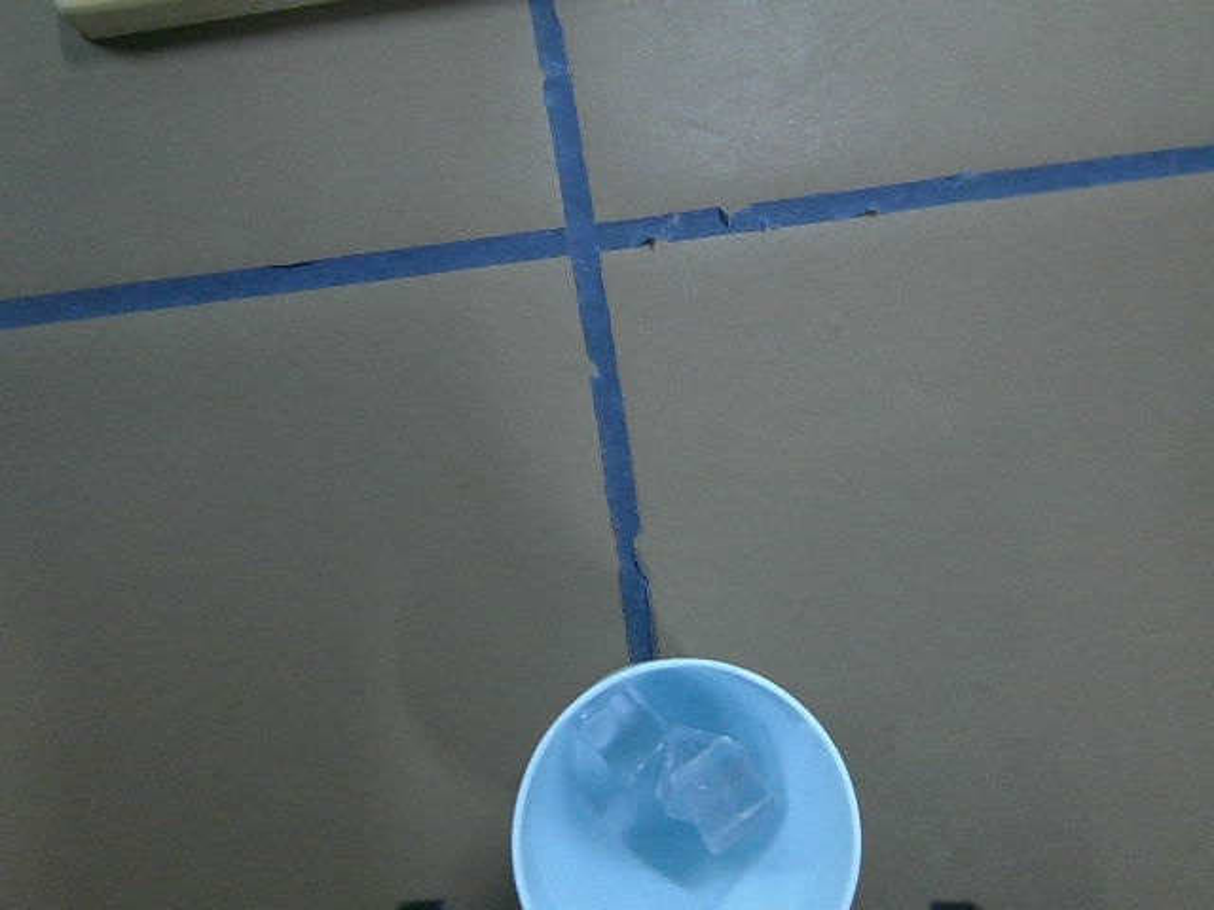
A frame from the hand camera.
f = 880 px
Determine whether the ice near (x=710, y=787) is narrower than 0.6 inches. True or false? False.
